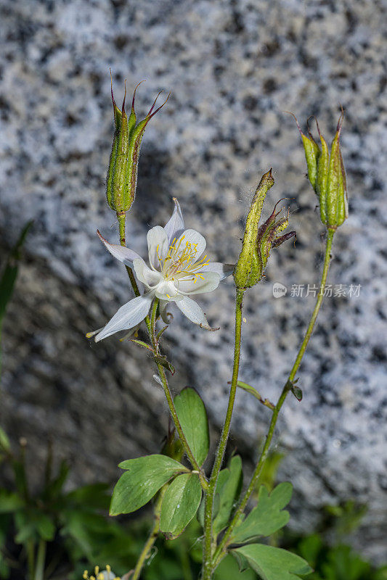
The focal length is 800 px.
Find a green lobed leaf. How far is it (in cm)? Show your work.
Position in the image: (228, 492)
Edge pixels: (216, 534), (237, 455)
Apparent size = sqrt((237 - 216)^2 + (534 - 455)^2) = 82 px
Real size: about 2.1 cm
Depth = focal length * real size / apparent size = 800 * 2.1 / 82 = 20.5 cm
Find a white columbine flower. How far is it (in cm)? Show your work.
Position in the image: (167, 275)
Edge pixels: (96, 341), (203, 238)
Apparent size = sqrt((203 - 96)^2 + (341 - 238)^2) = 149 px
Real size: about 3.5 cm
Depth = focal length * real size / apparent size = 800 * 3.5 / 149 = 18.8 cm
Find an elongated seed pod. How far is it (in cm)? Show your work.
Position in the image: (322, 178)
Edge pixels: (322, 135), (322, 222)
Apparent size = 222 - 135 = 87 px
Real size: about 2.0 cm
Depth = focal length * real size / apparent size = 800 * 2.0 / 87 = 18.4 cm
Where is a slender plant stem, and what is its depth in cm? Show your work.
Position in the image: (279, 402)
Edge pixels: (215, 565), (334, 231)
Apparent size = sqrt((334 - 215)^2 + (565 - 231)^2) = 355 px
Real size: about 8.1 cm
Depth = focal length * real size / apparent size = 800 * 8.1 / 355 = 18.3 cm
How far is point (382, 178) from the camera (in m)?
0.25
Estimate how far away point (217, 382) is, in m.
0.26
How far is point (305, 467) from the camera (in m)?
0.27
